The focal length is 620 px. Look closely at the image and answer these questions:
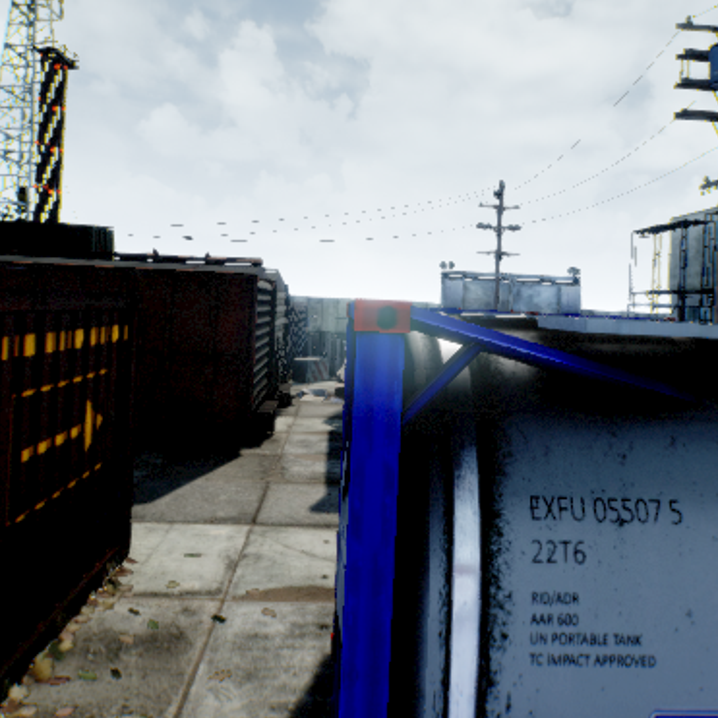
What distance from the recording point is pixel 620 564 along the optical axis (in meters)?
2.69

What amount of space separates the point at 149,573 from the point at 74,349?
9.09 feet

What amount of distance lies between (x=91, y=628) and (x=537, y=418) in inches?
191

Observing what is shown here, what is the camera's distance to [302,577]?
7010 mm

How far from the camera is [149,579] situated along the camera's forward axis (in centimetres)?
683

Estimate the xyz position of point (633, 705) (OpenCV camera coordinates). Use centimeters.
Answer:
(116, 144, 271)

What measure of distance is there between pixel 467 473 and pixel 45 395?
3822 mm

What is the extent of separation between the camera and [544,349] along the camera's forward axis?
9.00 ft

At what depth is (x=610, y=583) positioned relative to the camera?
268cm

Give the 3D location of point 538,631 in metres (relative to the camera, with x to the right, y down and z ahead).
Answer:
(0.75, 1.12, 2.67)

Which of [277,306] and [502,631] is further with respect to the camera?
[277,306]

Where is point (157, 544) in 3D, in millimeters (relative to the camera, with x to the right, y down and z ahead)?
(-2414, 2210, 7755)

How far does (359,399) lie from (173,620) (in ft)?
14.7

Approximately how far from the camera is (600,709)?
107 inches

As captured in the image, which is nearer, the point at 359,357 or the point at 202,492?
the point at 359,357

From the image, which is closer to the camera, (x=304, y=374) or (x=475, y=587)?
(x=475, y=587)

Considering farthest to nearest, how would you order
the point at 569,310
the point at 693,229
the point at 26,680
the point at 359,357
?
the point at 569,310 → the point at 693,229 → the point at 26,680 → the point at 359,357

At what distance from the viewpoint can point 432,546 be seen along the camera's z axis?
105 inches

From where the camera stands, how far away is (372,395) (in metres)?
2.52

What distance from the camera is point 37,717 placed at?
15.3ft

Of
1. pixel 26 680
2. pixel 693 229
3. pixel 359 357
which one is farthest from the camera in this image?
pixel 693 229

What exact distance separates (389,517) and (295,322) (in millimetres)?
23402

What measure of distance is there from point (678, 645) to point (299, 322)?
2589 centimetres
